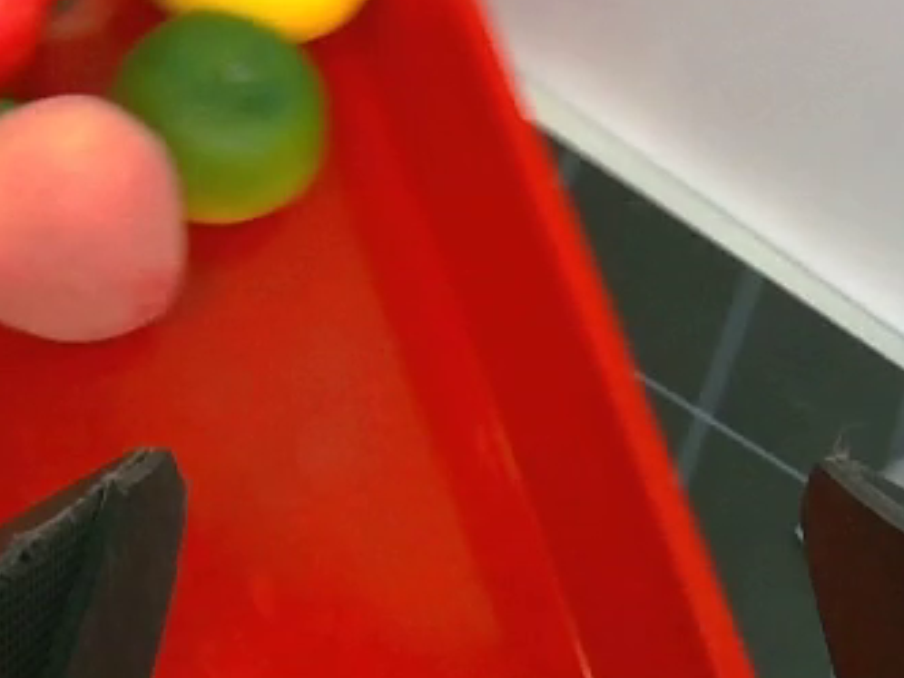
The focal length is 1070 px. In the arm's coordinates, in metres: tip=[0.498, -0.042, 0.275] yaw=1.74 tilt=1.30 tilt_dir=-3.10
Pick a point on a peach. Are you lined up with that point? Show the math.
Peach: at (53, 227)
Where the gripper would land, going straight down: (196, 668)
Offset right in the image ~ -0.066 m
Offset up in the image ~ 0.114 m
Image right, in the arm's axes = (cos(yaw), sin(yaw)) = (cos(1.74), sin(1.74)) = (-0.168, 0.986)
Image up, in the arm's axes = (-sin(yaw), cos(yaw)) = (-0.986, -0.168)
Move = offset right * image right + offset up * image up = -0.066 * (-0.168, 0.986) + 0.114 * (-0.986, -0.168) = (-0.101, -0.084) m
New position = tip + move = (0.498, -0.042) + (-0.101, -0.084) = (0.397, -0.126) m
Distance to move = sqrt((-0.101)**2 + (-0.084)**2) = 0.131 m
Lined up (within 0.02 m)? 0.131 >= 0.02, so no
